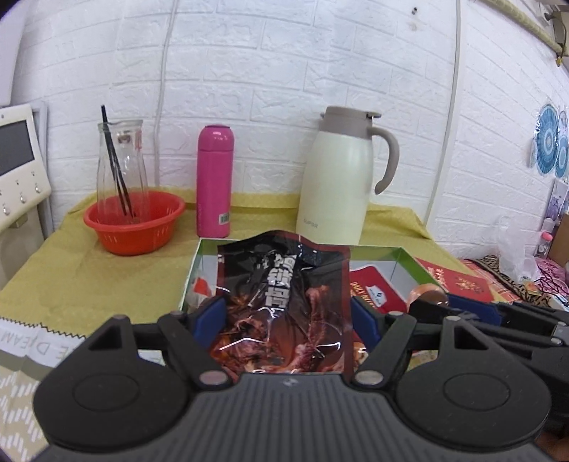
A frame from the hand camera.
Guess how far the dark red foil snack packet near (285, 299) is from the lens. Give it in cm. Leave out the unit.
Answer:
15
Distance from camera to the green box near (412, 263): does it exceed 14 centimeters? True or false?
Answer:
True
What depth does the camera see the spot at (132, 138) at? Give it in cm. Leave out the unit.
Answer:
33
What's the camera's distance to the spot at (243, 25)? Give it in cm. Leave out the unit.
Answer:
39
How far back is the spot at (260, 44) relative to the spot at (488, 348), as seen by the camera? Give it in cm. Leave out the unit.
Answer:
35
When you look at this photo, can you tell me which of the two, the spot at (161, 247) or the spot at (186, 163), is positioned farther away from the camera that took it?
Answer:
spot at (186, 163)
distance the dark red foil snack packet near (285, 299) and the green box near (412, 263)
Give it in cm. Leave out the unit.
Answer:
25
